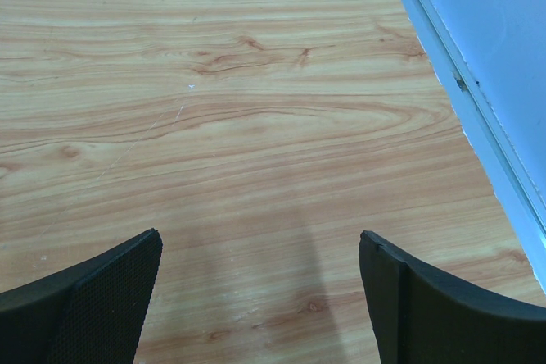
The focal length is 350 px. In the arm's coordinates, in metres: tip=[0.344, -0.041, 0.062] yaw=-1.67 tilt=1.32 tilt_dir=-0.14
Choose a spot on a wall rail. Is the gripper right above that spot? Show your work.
Wall rail: pixel (503, 164)
Going straight down, the gripper lands at: (248, 267)
Gap right in the picture ≈ 0.203 m
Gap up in the picture ≈ 0.097 m
Picture right, in the arm's axes = (cos(yaw), sin(yaw)) = (cos(-1.67), sin(-1.67)) = (-0.099, -0.995)
Picture up, in the arm's axes = (-sin(yaw), cos(yaw)) = (0.995, -0.099)
Move = gap right × picture right + gap up × picture up = 0.203 × (-0.099, -0.995) + 0.097 × (0.995, -0.099) = (0.076, -0.212) m
Target = tip + move = (0.344, -0.041) + (0.076, -0.212) = (0.420, -0.253) m
Length of the move = √(0.076² + (-0.212)²) = 0.225 m
Lined up (within 0.02 m)? 0.225 ≥ 0.02, so no
